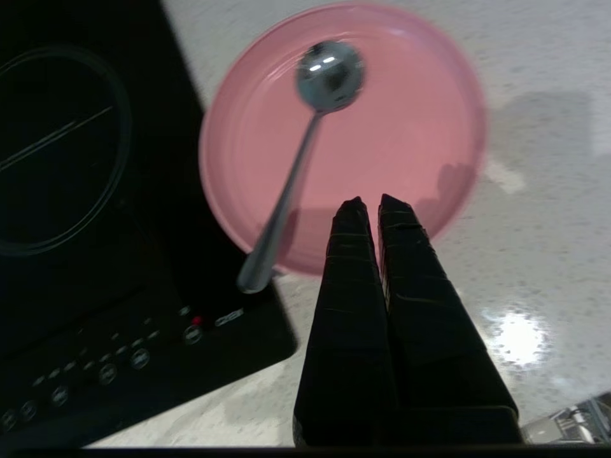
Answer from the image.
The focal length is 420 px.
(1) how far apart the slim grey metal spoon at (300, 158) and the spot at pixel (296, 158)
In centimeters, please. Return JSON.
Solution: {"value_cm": 0.3}
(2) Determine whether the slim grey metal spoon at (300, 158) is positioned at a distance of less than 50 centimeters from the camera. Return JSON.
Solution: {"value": true}
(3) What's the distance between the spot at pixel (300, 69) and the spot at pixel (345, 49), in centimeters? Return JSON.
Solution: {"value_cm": 3.7}
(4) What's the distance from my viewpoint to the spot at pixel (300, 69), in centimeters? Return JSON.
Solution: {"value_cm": 31.8}
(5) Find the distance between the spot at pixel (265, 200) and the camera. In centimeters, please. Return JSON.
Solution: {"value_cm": 31.7}
